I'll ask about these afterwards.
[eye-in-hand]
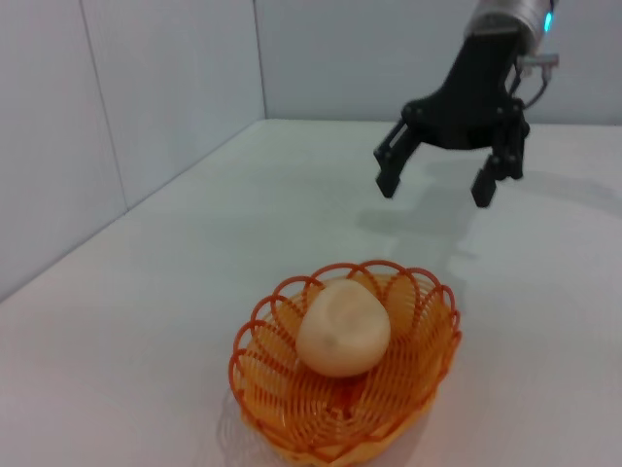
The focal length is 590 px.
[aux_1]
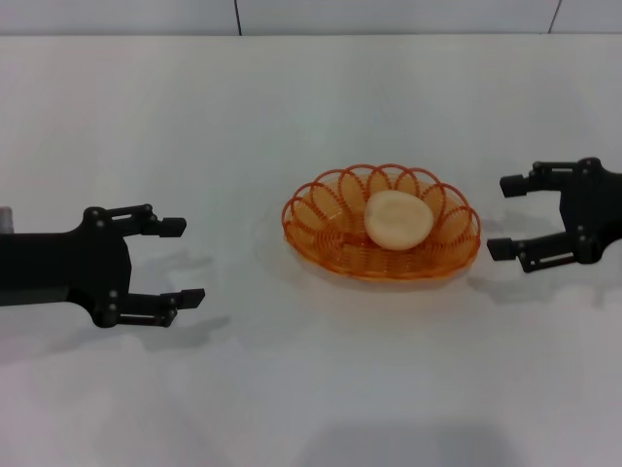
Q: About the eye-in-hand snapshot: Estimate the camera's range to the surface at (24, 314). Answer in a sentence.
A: The surface at (24, 314) has a depth from the camera of 494 mm.
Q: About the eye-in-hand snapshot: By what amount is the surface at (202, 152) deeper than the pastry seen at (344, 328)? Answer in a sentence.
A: From the viewpoint, the surface at (202, 152) is farther than the pastry seen at (344, 328) by approximately 446 mm.
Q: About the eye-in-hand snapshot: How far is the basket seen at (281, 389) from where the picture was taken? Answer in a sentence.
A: The camera is separated from the basket seen at (281, 389) by 364 mm.
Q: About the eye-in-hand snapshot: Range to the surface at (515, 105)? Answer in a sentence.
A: The estimated depth of the surface at (515, 105) from the camera is 417 mm.
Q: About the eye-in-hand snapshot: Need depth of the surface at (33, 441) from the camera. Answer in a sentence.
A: The z-distance from the camera to the surface at (33, 441) is 363 mm.
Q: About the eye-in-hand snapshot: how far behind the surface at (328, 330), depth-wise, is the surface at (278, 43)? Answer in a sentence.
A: The range offset of the surface at (278, 43) beyond the surface at (328, 330) is 565 mm.
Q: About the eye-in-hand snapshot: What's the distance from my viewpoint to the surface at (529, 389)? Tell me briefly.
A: The depth of the surface at (529, 389) is 379 mm.
